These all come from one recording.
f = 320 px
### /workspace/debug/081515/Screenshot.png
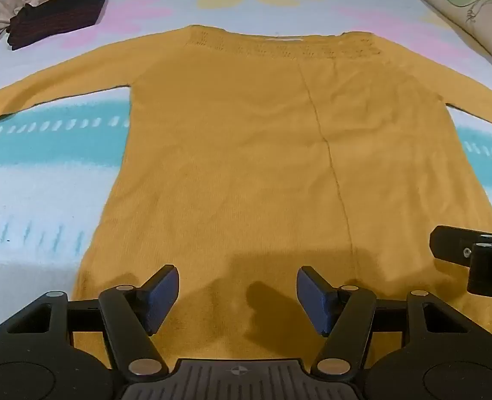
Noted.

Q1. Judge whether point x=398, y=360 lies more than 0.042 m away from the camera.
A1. yes

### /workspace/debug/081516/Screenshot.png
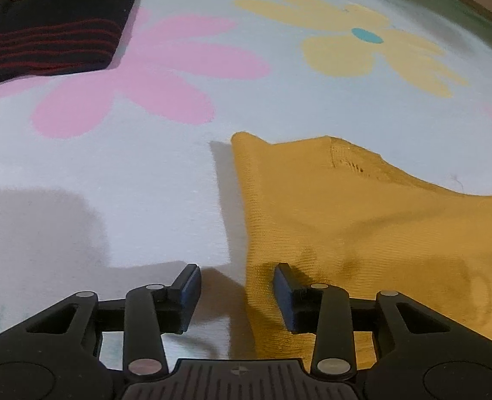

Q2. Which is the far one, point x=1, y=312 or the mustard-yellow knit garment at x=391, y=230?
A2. the mustard-yellow knit garment at x=391, y=230

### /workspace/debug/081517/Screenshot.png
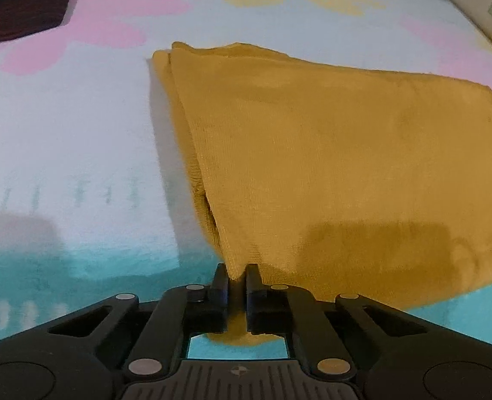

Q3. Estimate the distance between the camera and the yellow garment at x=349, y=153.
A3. 0.204 m

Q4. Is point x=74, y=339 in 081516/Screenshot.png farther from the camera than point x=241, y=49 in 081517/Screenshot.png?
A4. no

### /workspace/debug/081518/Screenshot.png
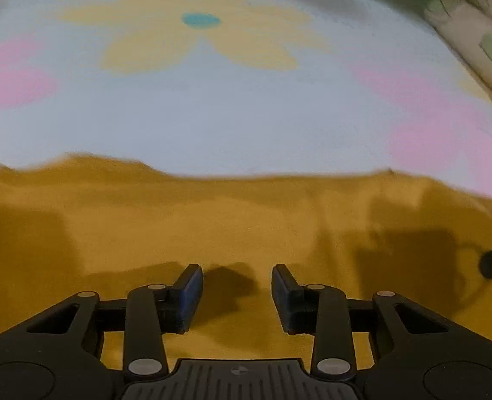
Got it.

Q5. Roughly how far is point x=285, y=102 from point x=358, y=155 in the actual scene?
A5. 0.081 m

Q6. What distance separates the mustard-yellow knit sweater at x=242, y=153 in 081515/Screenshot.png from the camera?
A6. 0.284 m

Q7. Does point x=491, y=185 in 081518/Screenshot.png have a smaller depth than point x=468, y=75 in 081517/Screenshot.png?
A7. yes

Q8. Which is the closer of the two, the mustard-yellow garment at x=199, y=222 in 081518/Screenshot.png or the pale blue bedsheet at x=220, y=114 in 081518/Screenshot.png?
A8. the mustard-yellow garment

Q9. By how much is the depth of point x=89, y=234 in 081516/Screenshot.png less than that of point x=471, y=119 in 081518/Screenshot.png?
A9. 0.204 m

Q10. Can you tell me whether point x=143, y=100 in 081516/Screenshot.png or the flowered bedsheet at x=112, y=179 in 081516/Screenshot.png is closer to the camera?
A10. the flowered bedsheet at x=112, y=179 in 081516/Screenshot.png

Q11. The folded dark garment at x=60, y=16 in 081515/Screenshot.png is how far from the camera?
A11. 0.460 m

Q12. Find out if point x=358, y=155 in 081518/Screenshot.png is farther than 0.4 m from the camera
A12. no

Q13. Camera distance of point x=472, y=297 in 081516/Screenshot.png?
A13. 0.159 m

